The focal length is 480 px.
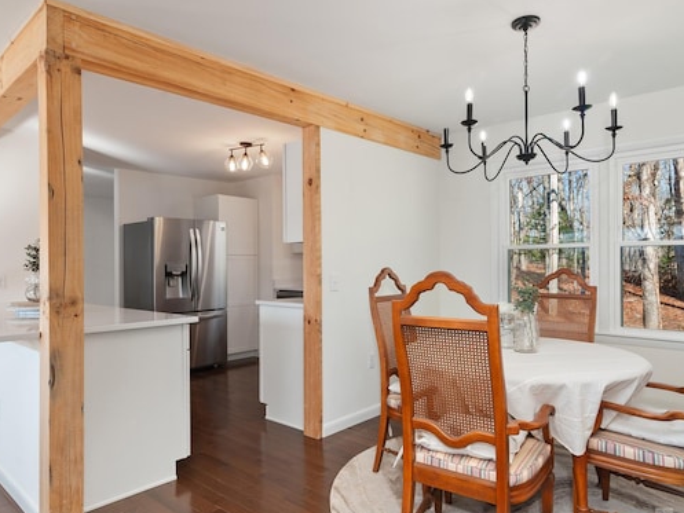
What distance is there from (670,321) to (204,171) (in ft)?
16.5

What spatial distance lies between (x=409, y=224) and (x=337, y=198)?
36.0 inches

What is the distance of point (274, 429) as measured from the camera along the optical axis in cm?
361

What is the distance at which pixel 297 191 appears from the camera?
3686mm

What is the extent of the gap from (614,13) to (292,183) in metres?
2.30

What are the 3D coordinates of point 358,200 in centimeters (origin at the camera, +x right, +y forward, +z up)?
(13, 378, 44)

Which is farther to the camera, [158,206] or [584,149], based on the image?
[158,206]

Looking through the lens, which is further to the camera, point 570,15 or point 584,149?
point 584,149

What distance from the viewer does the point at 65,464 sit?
7.19ft

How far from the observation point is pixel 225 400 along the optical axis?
14.4ft

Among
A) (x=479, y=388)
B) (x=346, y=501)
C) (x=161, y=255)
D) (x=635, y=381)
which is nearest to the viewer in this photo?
(x=479, y=388)

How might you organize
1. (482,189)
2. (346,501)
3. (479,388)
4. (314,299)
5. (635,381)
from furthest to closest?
(482,189) → (314,299) → (346,501) → (635,381) → (479,388)

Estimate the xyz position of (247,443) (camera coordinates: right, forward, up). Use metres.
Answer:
(-0.65, 3.34, -1.29)

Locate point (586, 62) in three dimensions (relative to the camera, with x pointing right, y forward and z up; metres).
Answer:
(1.46, 2.85, 1.16)

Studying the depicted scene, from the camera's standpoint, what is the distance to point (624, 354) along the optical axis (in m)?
2.44

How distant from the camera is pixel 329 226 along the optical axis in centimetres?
354

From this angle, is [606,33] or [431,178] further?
[431,178]

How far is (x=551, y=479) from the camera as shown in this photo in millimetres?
2021

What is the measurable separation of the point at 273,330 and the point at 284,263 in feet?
8.17

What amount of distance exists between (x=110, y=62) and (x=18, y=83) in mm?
649

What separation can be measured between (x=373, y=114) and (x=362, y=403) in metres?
2.31

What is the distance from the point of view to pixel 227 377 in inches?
209

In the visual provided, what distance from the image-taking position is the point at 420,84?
3235 mm
